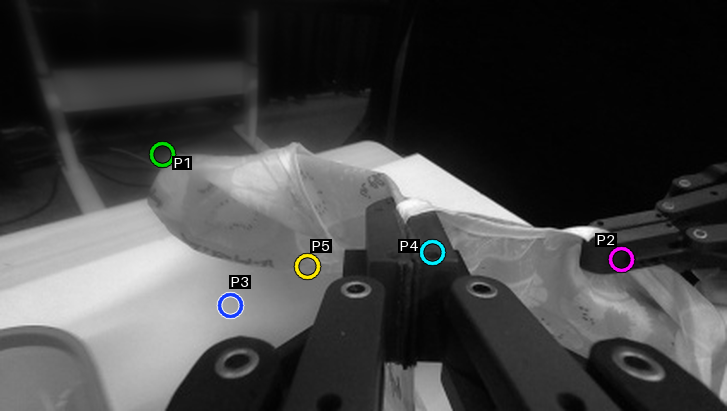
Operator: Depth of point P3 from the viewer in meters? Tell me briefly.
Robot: Close to 0.323m.
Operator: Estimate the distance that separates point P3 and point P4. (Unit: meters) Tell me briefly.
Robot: Just about 0.283m.
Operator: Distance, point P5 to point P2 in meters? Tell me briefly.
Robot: My estimate is 0.154m.
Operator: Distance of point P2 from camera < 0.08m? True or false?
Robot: false
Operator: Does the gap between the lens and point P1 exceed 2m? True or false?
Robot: false
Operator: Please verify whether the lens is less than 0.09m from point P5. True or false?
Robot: false
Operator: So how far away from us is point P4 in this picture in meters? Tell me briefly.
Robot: Maybe 0.085m.
